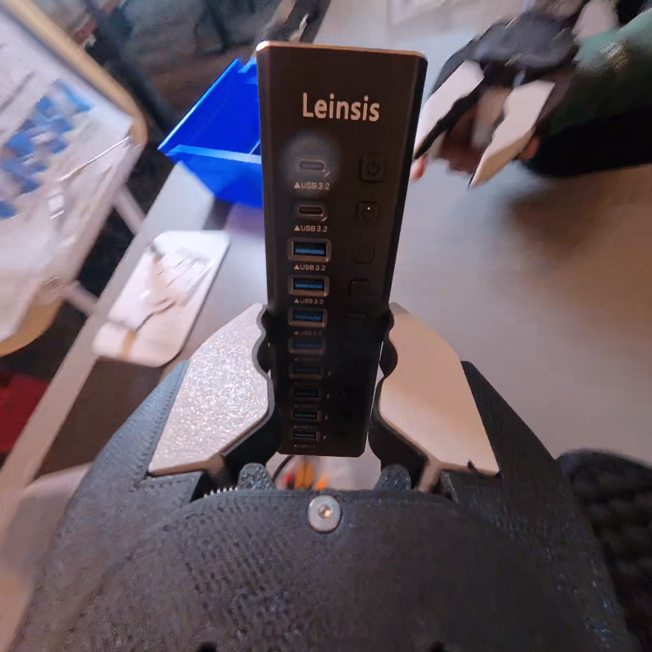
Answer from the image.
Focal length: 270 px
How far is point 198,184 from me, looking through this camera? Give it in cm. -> Around 53.4 cm.
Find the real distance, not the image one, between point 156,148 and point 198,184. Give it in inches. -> About 90.2 in apart.
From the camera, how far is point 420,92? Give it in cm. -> Point 420,92 sits about 8.1 cm away.
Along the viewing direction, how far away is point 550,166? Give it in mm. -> Roughly 333 mm from the viewpoint.
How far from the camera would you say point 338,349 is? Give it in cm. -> Approximately 11.9 cm.
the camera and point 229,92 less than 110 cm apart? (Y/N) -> Y.
